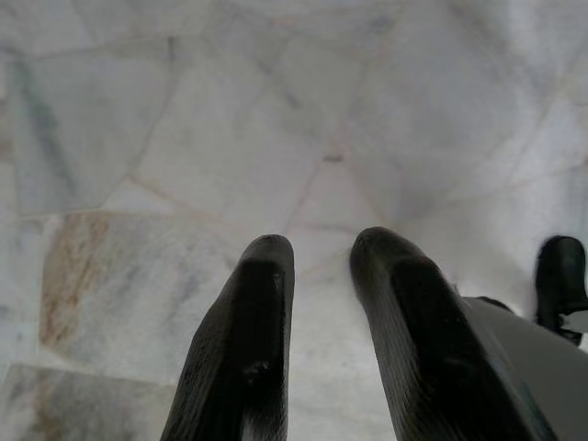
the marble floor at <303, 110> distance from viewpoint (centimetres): 69.5
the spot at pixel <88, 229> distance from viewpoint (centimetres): 75.3
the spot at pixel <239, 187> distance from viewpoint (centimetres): 71.0
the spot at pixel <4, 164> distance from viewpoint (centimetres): 80.9
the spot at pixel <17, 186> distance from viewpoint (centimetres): 79.2
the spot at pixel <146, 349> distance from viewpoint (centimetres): 73.6
